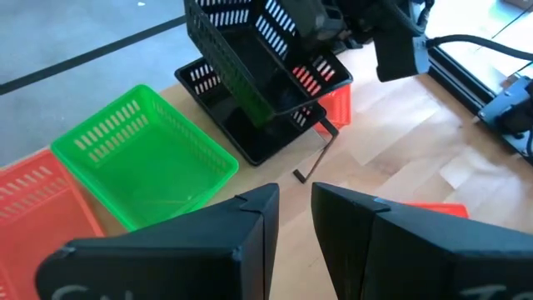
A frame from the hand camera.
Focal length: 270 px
you need to point at the orange basket near 34,207 - up or down in your camera picture?
Options: down | up
Answer: down
Does the bright green basket near 142,158 lie closer than 700 millimeters to the tips of the claw?
Options: Yes | No
Answer: Yes
For the next grasp on the orange basket near 34,207, shift left or shift right?
Options: right | left
Answer: left
Does the TCP fall short of the orange basket near 34,207 after 400 millimeters along its heading?
Options: Yes | No
Answer: No
